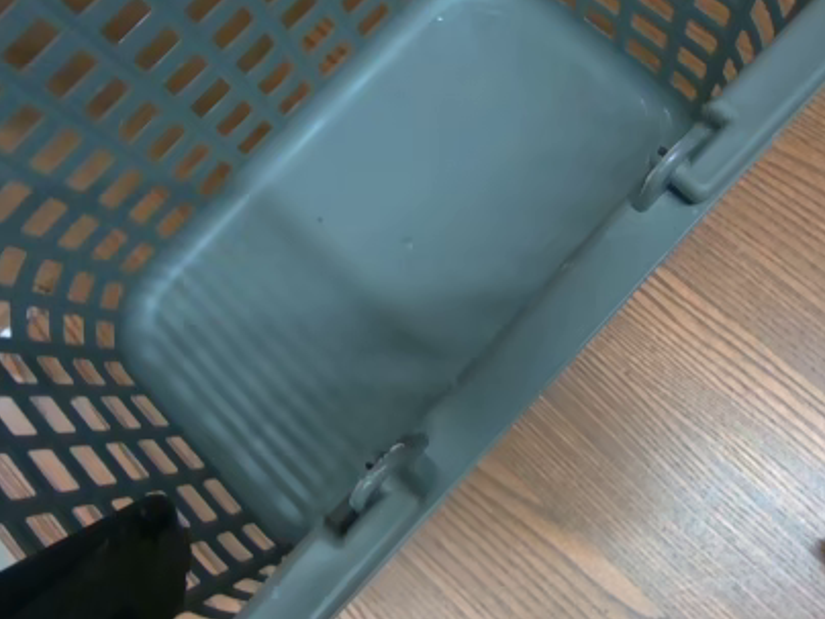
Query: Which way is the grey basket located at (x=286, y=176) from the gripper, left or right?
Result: left
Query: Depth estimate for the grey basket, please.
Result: 449 millimetres
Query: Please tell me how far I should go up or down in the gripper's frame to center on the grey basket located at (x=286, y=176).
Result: down by 48 millimetres
